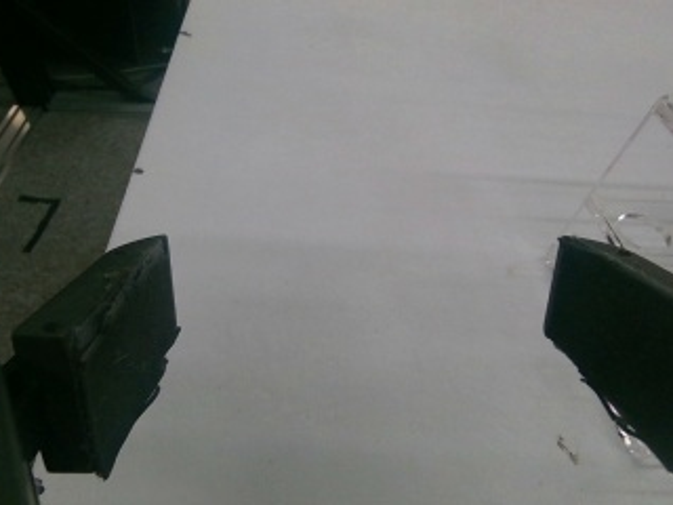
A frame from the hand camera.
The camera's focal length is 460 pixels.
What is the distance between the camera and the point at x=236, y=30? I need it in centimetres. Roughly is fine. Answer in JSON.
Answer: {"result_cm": 28}
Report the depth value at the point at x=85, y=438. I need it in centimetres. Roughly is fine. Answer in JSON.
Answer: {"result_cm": 6}
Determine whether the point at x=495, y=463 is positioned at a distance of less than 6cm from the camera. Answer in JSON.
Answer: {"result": false}
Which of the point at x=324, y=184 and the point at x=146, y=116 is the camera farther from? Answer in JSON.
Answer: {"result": "point at x=146, y=116"}
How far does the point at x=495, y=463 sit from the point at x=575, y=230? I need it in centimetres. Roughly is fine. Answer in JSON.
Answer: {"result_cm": 11}
